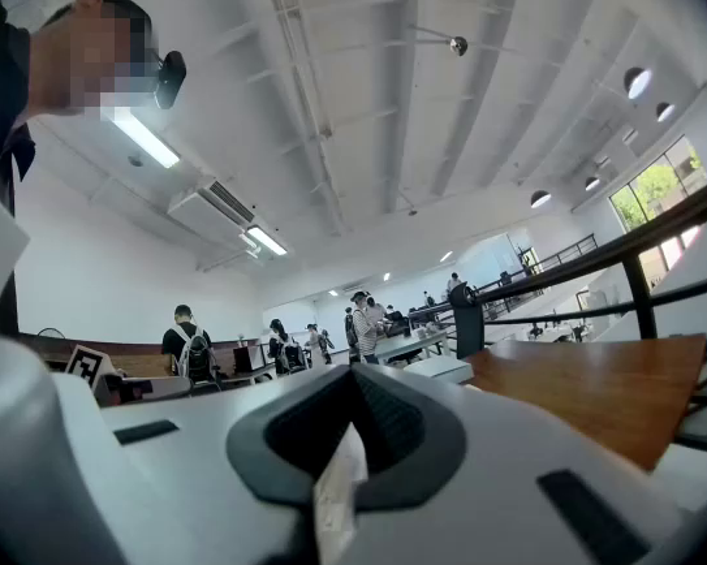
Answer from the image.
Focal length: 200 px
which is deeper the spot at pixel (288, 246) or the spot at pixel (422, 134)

the spot at pixel (288, 246)

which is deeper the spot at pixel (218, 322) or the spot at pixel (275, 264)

the spot at pixel (275, 264)

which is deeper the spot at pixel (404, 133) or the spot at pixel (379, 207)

the spot at pixel (379, 207)

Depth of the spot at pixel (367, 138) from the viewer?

2.5 m

